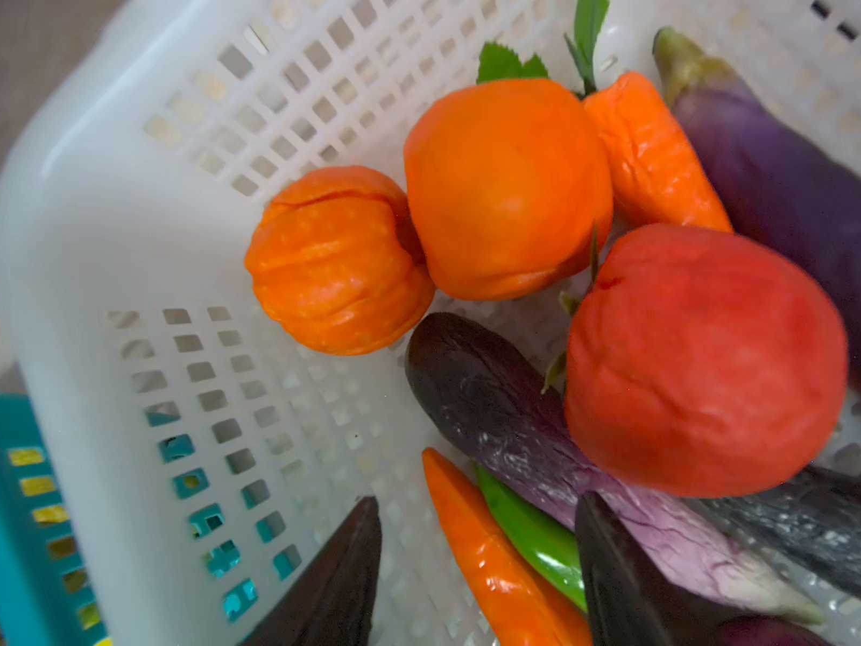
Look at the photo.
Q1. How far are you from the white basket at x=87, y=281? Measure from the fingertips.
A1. Approx. 12.9 centimetres

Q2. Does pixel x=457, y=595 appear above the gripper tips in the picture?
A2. No

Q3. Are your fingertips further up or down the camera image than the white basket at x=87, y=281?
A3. Down

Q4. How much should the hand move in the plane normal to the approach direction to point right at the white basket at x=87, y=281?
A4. Left 11.4 centimetres, then up 4.6 centimetres

